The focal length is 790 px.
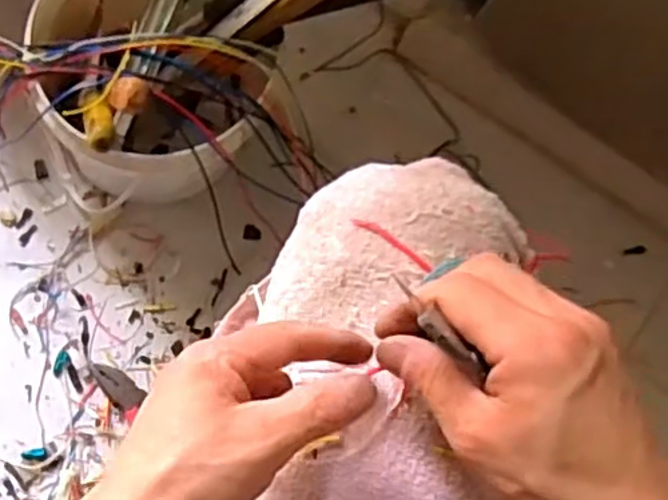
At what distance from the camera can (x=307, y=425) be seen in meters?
0.334

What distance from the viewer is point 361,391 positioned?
1.166ft

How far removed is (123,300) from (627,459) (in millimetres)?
585

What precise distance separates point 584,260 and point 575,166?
3.96 inches

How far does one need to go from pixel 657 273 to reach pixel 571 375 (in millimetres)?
649

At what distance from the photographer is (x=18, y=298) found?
30.96 inches

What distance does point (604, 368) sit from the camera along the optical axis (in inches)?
13.22

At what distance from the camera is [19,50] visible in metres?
0.715

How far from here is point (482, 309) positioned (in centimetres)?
34.4

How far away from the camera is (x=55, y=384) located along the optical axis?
0.770m

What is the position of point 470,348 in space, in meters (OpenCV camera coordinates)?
(0.053, 0.042, 0.345)

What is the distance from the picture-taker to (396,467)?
397 millimetres

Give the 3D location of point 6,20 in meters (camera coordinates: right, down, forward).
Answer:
(-0.382, -0.268, 0.903)

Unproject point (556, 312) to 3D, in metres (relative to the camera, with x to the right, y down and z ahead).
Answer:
(0.085, 0.028, 0.350)

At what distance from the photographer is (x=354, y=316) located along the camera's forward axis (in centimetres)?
42.1
